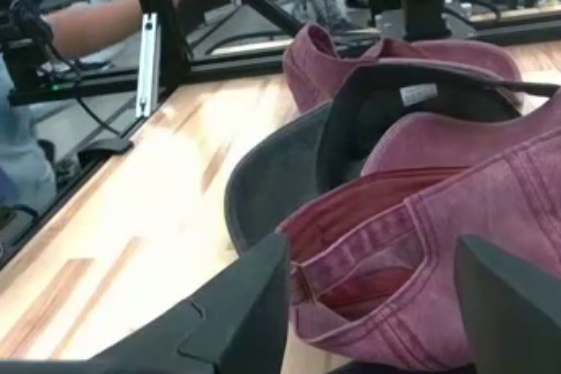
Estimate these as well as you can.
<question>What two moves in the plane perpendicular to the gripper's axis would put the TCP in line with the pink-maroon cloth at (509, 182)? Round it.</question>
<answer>right: 8 cm, down: 4 cm</answer>
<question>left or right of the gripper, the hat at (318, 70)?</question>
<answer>left</answer>
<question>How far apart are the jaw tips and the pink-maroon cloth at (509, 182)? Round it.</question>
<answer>roughly 16 cm</answer>
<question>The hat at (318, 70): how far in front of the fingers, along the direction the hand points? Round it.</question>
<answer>roughly 42 cm</answer>
